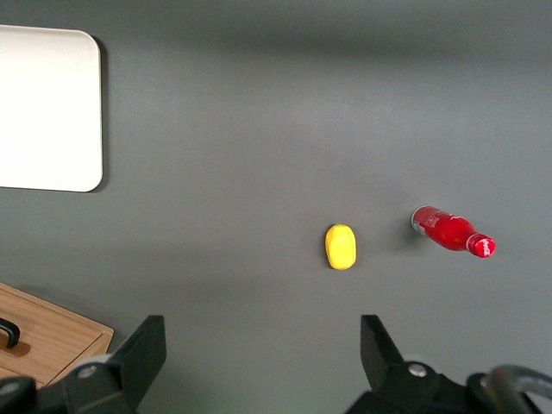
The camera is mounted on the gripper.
Input: camera to the point at (125, 63) distance pls
Output: 55.1 centimeters.
Input: Say the depth of the point at (52, 341).
Output: 53.5 centimeters.
Input: Find the distance between the point at (245, 27) and the camera.
Output: 54.2 centimeters.
Input: Of the point at (181, 367) and the point at (528, 390), which sits deeper in the scene?
Output: The point at (181, 367).
Input: Distance of the point at (186, 282) from the lens?
Output: 60.9 centimeters.
Input: Would you say the point at (14, 87) sits under 120 centimeters away from the camera? Write 1 for yes and 0 for no.
Output: 1
